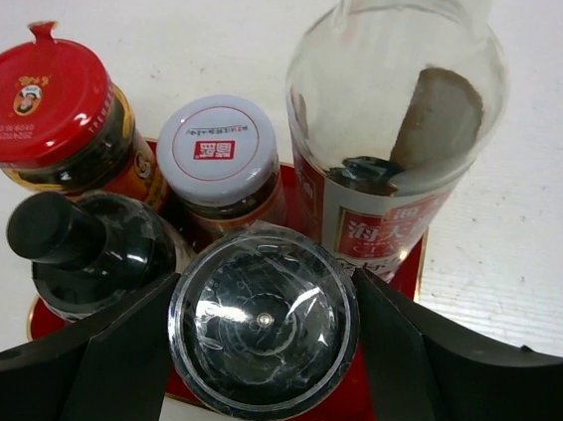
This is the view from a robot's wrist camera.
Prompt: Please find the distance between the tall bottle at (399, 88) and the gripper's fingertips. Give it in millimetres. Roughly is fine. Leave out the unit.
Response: 83

